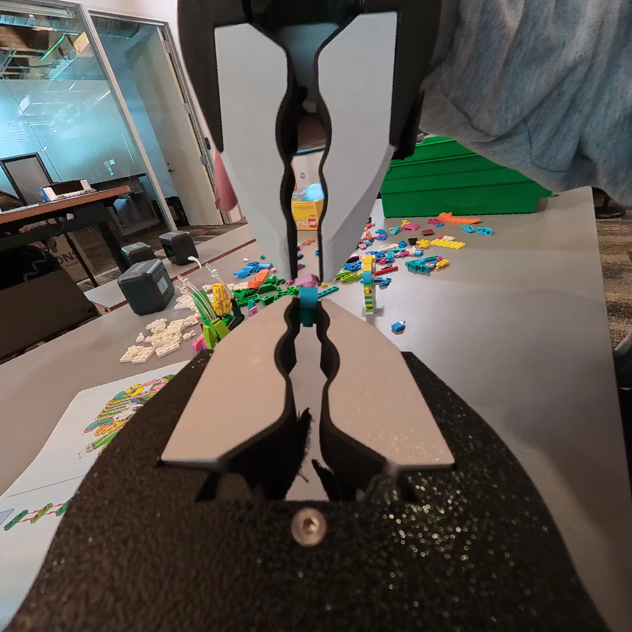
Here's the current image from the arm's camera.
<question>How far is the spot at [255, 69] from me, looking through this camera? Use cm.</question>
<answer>Its depth is about 10.7 centimetres.</answer>
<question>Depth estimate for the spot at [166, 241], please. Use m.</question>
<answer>Somewhere near 0.593 metres.</answer>
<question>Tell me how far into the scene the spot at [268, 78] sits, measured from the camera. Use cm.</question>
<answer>10.8 centimetres, roughly.</answer>
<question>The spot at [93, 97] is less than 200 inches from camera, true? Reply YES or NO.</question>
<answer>YES</answer>
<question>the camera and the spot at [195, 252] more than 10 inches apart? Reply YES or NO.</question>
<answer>YES</answer>
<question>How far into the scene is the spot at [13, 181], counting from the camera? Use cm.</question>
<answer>Estimated at 191.7 centimetres.</answer>
